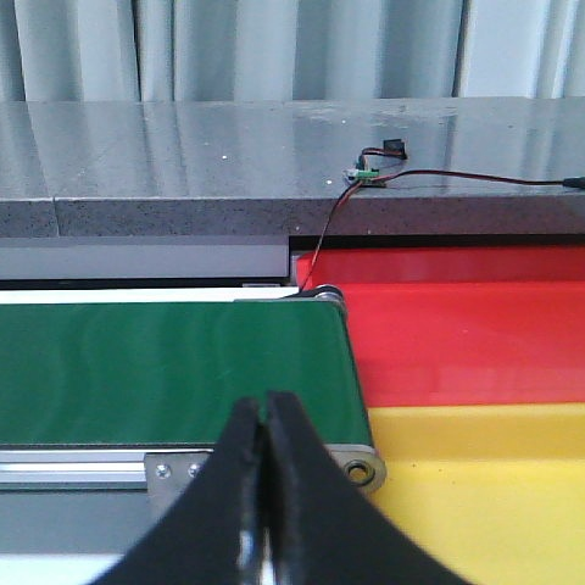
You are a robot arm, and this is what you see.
Q1. Estimate the left/right move needed to align the gripper with the yellow plastic tray @ (529, 492). Use a full sentence.
A1. The off-center distance of the yellow plastic tray @ (529, 492) from the gripper centerline is 150 millimeters to the right.

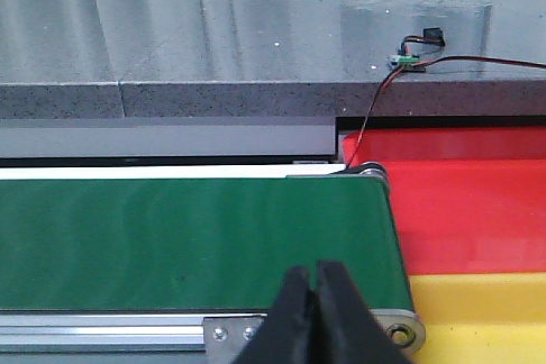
Q2. Estimate the left/right move needed to align the gripper with the yellow plastic tray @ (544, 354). Use a full sentence.
A2. The off-center distance of the yellow plastic tray from the gripper centerline is 141 millimeters to the right.

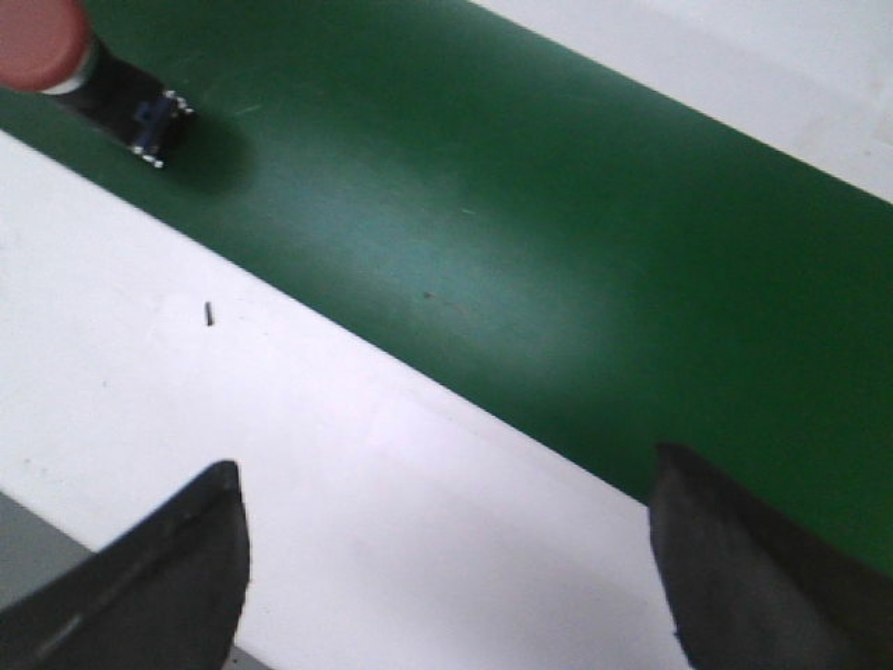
Q3. Estimate the left/right move needed to align the gripper with the red button. Use a full sentence.
A3. The off-center distance of the red button from the gripper centerline is 117 millimeters to the left.

